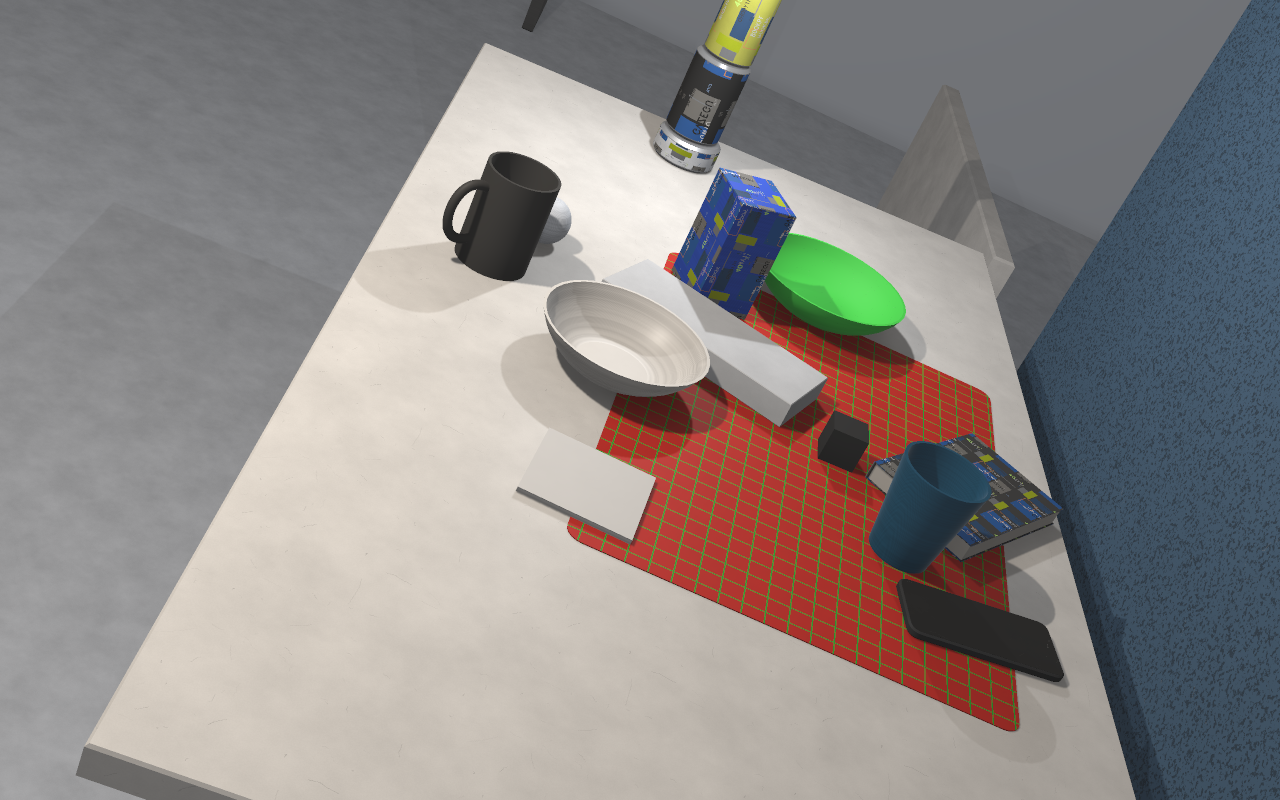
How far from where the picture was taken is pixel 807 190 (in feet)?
6.762

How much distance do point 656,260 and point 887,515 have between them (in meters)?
0.475

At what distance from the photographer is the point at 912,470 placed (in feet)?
4.313

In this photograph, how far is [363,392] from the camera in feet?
4.126

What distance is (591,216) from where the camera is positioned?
1.718m

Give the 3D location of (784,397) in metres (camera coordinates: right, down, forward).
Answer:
(0.142, -0.002, 1.479)

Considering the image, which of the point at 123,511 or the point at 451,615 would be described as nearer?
the point at 451,615

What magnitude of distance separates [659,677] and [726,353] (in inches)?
18.71

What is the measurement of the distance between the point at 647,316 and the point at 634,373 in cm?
7.6

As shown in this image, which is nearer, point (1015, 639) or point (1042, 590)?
point (1015, 639)

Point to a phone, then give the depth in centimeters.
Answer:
(978, 630), 131.4 centimeters

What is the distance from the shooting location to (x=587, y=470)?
1284mm

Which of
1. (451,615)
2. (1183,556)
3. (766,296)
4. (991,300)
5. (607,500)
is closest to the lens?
(451,615)

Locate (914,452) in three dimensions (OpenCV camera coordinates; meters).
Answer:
(0.249, 0.048, 1.363)

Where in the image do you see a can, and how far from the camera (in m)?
[684,151], 1.926 m

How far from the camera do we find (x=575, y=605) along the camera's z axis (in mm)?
1140

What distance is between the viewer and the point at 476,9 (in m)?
4.362

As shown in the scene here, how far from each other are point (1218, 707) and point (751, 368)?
0.544 m

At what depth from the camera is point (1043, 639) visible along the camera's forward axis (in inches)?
52.89
